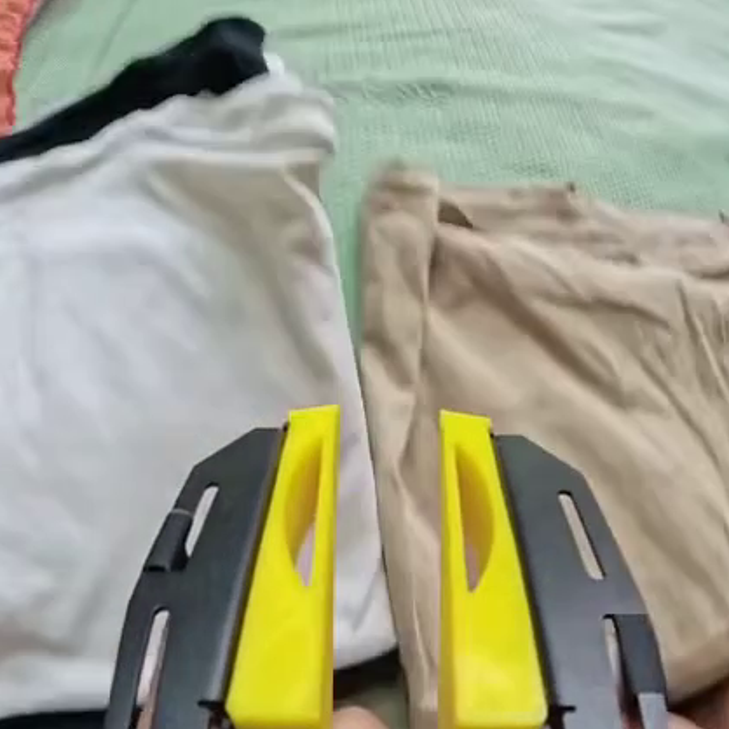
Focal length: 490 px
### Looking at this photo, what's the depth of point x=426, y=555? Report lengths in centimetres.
26.6 centimetres

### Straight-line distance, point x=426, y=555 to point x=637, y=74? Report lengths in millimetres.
617 millimetres

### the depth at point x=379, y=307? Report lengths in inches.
12.6 inches

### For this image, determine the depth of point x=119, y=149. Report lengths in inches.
10.4 inches

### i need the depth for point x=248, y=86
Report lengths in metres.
0.261 metres

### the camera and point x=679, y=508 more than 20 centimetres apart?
yes

